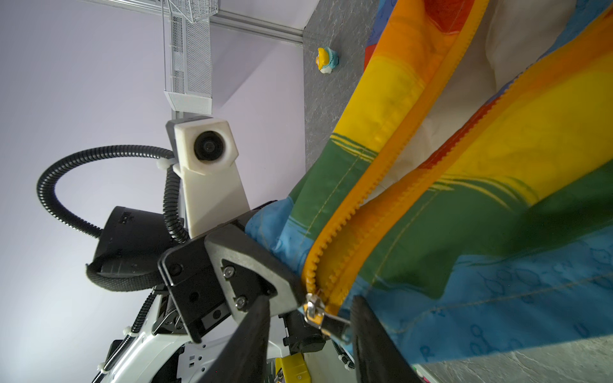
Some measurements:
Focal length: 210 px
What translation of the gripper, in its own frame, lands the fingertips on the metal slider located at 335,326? right by 1.2 cm, down by 0.8 cm and back by 0.3 cm
